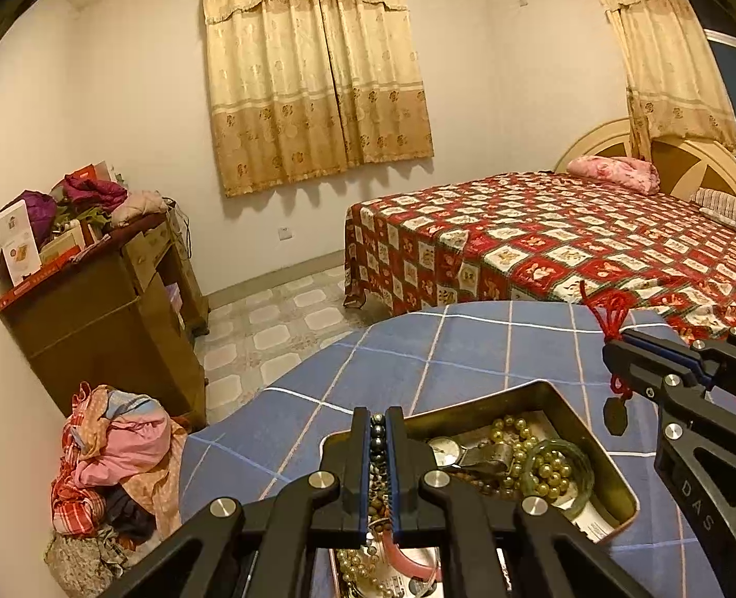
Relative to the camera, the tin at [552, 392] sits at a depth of 0.23 metres.
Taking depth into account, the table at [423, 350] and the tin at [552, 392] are 0.17 metres apart.
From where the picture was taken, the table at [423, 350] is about 0.37 metres away.
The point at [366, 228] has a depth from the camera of 1.26 metres.
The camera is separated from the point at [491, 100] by 2.28 metres.
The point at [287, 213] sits 2.10 metres from the camera.
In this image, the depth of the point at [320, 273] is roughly 2.30 metres.
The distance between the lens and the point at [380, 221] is 1.09 metres.
